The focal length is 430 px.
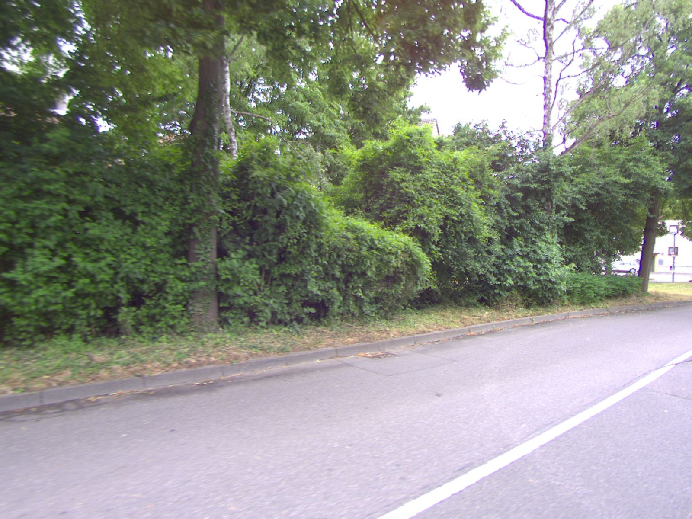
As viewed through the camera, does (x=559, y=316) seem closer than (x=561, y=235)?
Yes

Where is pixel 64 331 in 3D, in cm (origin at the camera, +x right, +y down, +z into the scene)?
(-385, 95, 562)

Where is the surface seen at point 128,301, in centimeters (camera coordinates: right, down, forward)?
(-354, 65, 674)

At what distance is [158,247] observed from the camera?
6174 millimetres

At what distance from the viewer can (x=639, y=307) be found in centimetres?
1562

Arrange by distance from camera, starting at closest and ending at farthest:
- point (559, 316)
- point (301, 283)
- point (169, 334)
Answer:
point (169, 334) → point (301, 283) → point (559, 316)

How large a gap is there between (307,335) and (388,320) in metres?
2.35

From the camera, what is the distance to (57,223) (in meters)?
5.23

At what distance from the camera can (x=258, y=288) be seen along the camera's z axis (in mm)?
7347

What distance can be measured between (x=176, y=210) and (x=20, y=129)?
2201mm

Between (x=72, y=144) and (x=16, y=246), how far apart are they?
1560mm

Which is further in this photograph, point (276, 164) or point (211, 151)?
point (276, 164)

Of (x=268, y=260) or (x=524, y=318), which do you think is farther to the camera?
(x=524, y=318)

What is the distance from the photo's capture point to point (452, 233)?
35.3ft

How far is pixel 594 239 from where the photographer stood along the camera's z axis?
19.6 m

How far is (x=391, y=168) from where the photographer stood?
34.5ft

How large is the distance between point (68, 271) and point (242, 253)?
2.52 metres

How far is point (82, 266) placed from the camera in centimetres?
534

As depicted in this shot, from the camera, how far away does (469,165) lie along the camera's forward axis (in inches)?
438

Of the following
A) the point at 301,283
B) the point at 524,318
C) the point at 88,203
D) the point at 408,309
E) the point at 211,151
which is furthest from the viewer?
the point at 524,318

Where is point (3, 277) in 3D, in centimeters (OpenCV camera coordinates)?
(-414, 21, 494)

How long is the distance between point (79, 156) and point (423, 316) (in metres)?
7.41

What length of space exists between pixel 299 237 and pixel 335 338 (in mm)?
1822
